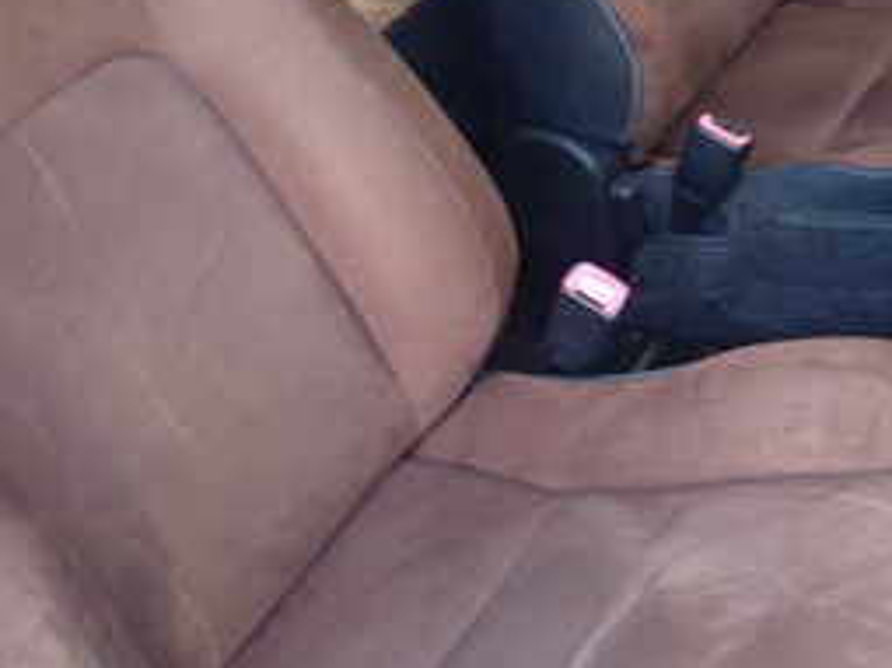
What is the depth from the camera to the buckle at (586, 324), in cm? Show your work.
Opposite edges: (595, 263), (563, 374)
Actual span parallel to the image plane ≈ 9.1 cm
Span in the image = sqrt((595 - 563)^2 + (374 - 263)^2) = 116 px
Focal length ≈ 1520 px
Depth = focal length * actual span / span in the image = 1520 * 9.1 / 116 = 119.2 cm
